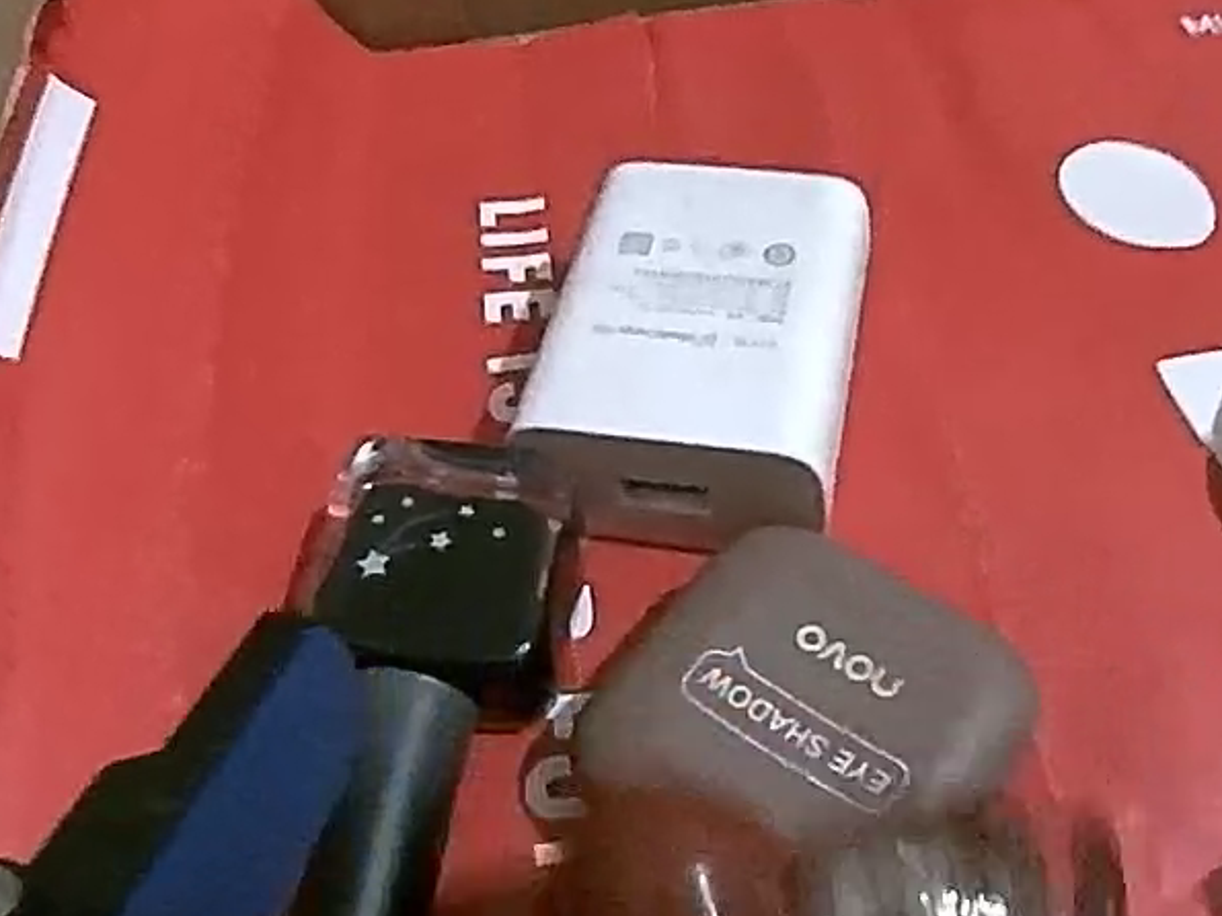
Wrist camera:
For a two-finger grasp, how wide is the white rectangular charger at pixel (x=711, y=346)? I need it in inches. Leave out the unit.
1.7
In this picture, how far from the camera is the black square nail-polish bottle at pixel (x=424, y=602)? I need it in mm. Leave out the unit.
153
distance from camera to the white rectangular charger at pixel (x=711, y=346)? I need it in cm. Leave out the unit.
17.8
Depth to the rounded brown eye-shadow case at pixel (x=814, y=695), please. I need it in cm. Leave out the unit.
14.7
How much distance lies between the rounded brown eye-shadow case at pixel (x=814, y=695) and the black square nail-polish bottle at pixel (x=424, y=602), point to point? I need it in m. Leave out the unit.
0.050
